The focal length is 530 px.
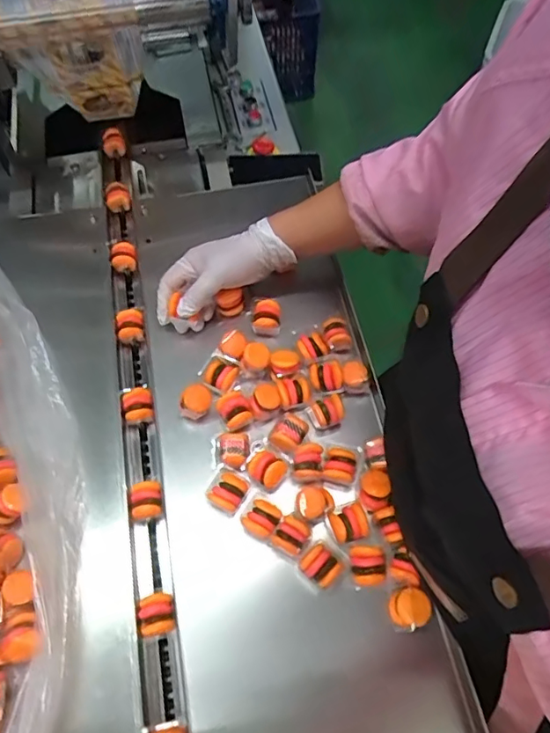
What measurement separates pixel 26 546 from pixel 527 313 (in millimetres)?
453

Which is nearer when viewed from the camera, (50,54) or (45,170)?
(50,54)

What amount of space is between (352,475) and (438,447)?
17.5cm

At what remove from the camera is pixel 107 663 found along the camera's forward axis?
438 millimetres

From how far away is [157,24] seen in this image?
59.0 cm

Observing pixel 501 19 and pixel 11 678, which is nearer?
pixel 11 678

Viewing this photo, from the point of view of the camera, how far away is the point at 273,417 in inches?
21.31

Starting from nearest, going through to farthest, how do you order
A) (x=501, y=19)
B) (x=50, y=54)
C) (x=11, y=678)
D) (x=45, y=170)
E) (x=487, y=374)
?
(x=487, y=374) → (x=11, y=678) → (x=50, y=54) → (x=45, y=170) → (x=501, y=19)

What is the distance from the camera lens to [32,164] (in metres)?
0.740

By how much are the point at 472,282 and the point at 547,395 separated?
0.289 feet

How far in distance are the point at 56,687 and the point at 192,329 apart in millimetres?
353

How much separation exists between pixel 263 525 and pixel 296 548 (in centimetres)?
3.5

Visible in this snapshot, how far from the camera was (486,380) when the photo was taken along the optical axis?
0.961 feet

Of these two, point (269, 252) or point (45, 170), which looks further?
point (45, 170)

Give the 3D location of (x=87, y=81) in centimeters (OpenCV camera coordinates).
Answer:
(-23.3, -35.4, 66.0)

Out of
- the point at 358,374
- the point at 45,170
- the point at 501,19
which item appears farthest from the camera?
the point at 501,19

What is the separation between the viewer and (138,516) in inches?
19.55

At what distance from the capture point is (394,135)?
251.6 centimetres

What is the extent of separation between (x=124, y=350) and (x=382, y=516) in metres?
0.339

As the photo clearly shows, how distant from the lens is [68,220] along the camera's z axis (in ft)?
2.288

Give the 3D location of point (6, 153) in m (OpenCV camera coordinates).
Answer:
(-0.374, -0.297, 0.739)

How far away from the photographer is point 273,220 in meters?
0.555

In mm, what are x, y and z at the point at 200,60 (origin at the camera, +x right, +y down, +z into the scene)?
(-126, -516, 896)
